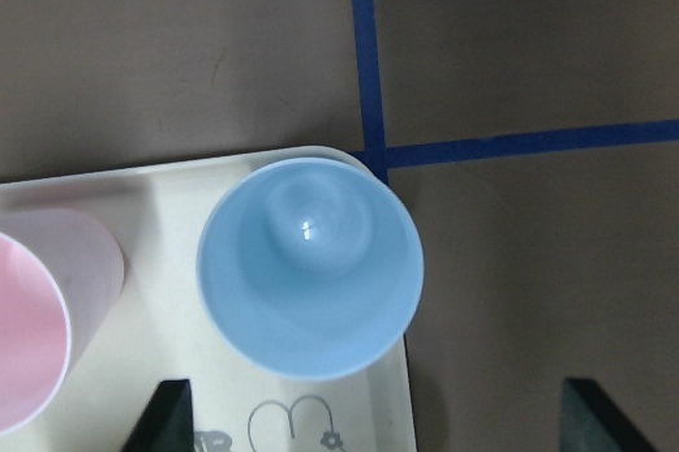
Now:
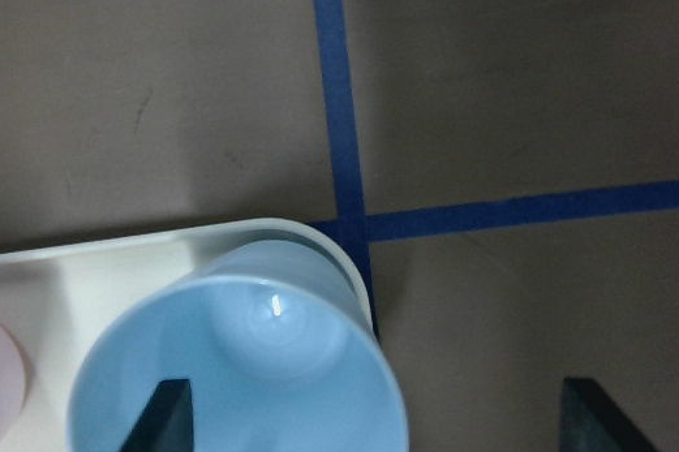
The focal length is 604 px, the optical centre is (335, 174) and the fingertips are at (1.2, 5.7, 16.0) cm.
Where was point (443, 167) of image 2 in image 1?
[445, 112]
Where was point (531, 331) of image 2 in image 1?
[510, 239]
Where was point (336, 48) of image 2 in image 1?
[366, 20]
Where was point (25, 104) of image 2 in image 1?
[128, 58]
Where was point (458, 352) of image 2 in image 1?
[455, 254]
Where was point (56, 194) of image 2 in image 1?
[150, 127]
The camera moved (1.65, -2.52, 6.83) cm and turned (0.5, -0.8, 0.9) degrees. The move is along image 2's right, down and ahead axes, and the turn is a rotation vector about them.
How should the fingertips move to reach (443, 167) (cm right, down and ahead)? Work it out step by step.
In image 1: (445, 112)
Lens distortion: small
Without the rotation = (445, 112) rotated by (-0.5, 0.8, -0.9) degrees = (453, 115)
Shift in y = 115 - 167 = -52 px
Pixels from centre = 115 - 174 = -59 px
Depth = (focal length * move down - pixels from centre * move ahead) / shift = (604 * (-2.52) - (-59) * 6.83) / (-52) = (-1522.08 - (-402.97)) / (-52) = -1119.11 / (-52) = 21.5 cm
Right of the camera = (x - centre x) * depth / focal length = (443 - 335) * 21.5 / 604 = 3.8 cm
Down from the camera = (y - centre y) * depth / focal length = (167 - 174) * 21.5 / 604 = -0.2 cm
Offset = (right, down, depth) - fingertips = (3.8, -0.2, 21.5) - (1.2, 5.7, 16.0) = (2.6, -5.9, 5.5) cm
If I closed now, would that point be between the fingertips? no
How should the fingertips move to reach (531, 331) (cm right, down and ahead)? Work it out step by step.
In image 1: (510, 239)
Lens distortion: small
Without the rotation = (510, 239) rotated by (-0.5, 0.8, -0.9) degrees = (520, 242)
Shift in y = 242 - 331 = -89 px
Pixels from centre = 242 - 174 = 68 px
Depth = (focal length * move down - pixels from centre * move ahead) / shift = (604 * (-2.52) - 68 * 6.83) / (-89) = (-1522.08 - 464.44) / (-89) = -1986.52 / (-89) = 22.3 cm
Right of the camera = (x - centre x) * depth / focal length = (531 - 335) * 22.3 / 604 = 7.2 cm
Down from the camera = (y - centre y) * depth / focal length = (331 - 174) * 22.3 / 604 = 5.8 cm
Offset = (right, down, depth) - fingertips = (7.2, 5.8, 22.3) - (1.2, 5.7, 16.0) = (6.0, 0.1, 6.3) cm
If I closed now, would that point be between the fingertips? no
